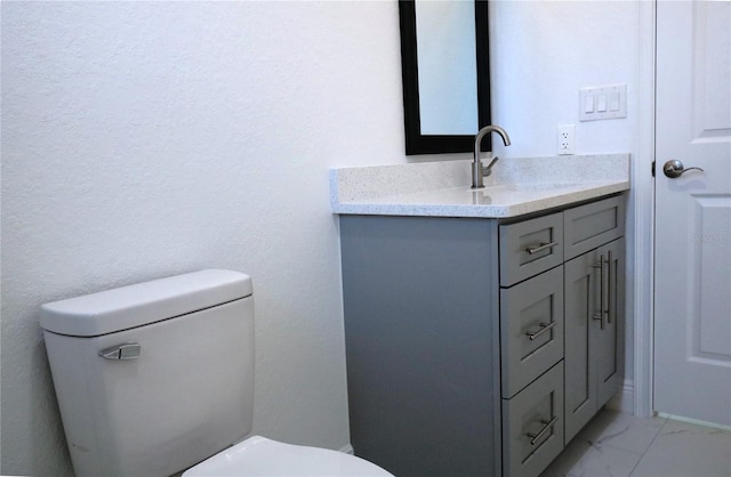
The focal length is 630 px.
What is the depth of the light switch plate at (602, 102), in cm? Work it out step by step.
Opposite edges: (578, 102), (626, 102)
True size: about 16.8 cm
Size in pixels = 626 - 578 = 48 px
Distance = focal length * true size / size in pixels = 630 * 16.8 / 48 = 220.5 cm
